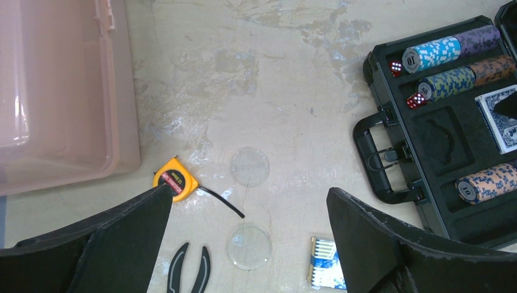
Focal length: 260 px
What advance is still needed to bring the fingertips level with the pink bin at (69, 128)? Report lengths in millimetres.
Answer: Around 91 mm
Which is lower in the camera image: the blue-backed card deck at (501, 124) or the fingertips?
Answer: The fingertips
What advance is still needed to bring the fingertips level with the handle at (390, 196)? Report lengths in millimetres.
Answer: Around 128 mm
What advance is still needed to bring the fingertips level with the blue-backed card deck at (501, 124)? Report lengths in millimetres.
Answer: Around 199 mm
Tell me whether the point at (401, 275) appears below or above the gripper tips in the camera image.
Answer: Below
